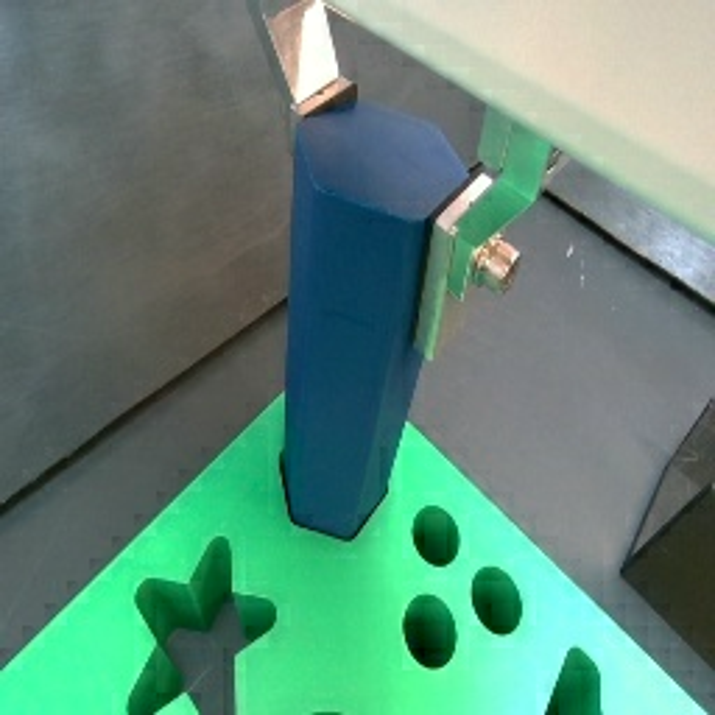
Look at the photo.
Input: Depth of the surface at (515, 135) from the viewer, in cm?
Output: 9.1
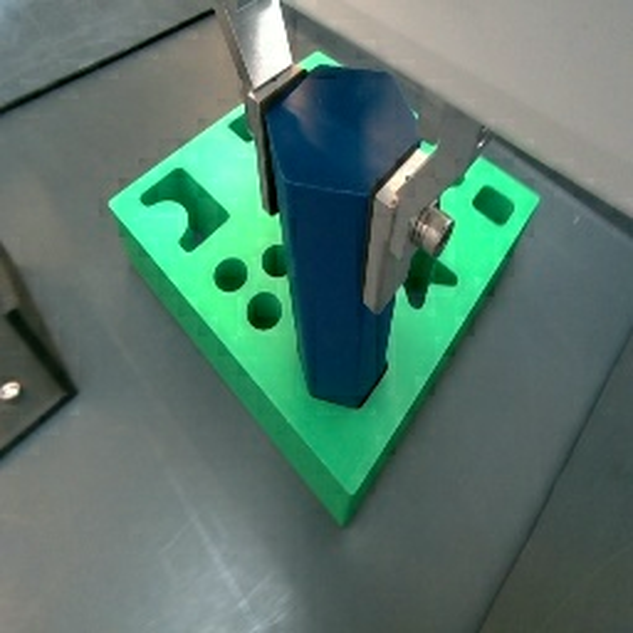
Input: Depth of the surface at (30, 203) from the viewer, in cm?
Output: 33.9
